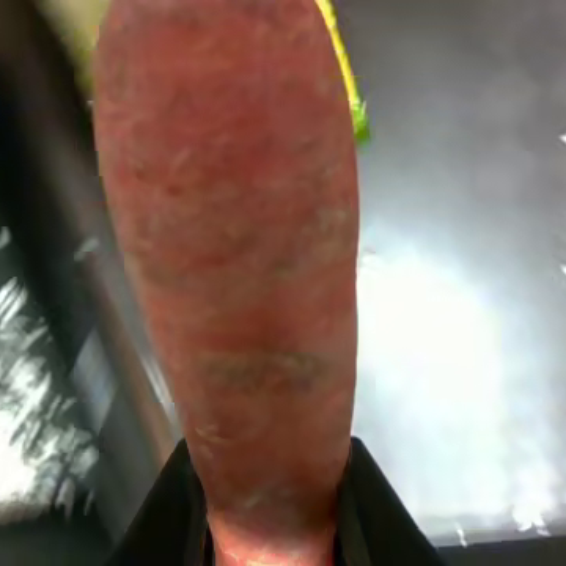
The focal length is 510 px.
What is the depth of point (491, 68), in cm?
11.5
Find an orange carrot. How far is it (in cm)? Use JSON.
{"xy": [228, 283], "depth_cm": 5.7}
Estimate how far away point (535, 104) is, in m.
0.118
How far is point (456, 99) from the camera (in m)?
0.119
